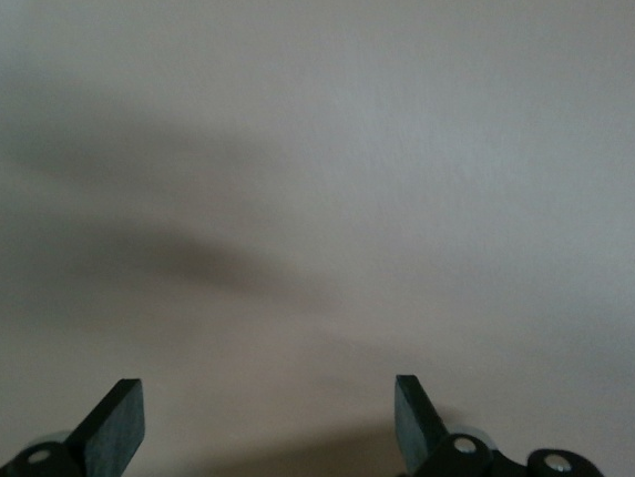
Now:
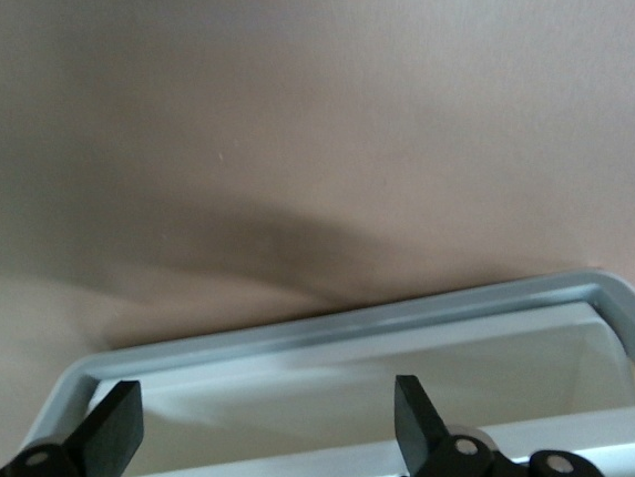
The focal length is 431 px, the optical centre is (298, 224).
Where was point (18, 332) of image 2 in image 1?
out of view
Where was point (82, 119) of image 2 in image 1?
out of view
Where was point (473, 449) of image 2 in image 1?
on the gripper
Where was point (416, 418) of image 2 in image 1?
on the gripper
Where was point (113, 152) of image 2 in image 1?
out of view
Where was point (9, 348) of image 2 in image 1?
out of view
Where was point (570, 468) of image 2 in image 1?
on the gripper
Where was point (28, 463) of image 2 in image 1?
on the gripper
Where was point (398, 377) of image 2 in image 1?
on the gripper
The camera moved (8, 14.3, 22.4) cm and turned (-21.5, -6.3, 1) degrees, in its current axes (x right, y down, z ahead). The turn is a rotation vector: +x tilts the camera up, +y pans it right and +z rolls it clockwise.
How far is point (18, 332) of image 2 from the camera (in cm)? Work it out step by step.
Match in image 1: out of view, so can't triangulate
Depth ~ 23.2 cm
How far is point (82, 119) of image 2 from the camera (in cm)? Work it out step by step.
Match in image 1: out of view, so can't triangulate
Depth ~ 16.6 cm
